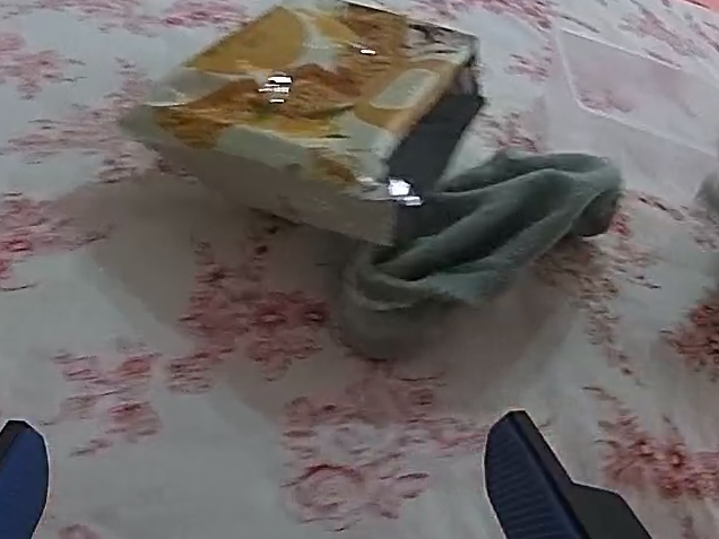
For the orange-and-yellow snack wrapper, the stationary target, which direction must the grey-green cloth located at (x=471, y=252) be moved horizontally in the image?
Left.
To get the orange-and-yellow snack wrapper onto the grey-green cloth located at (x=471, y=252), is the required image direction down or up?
Down.
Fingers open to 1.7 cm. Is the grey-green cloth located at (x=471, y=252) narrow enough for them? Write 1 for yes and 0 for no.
0
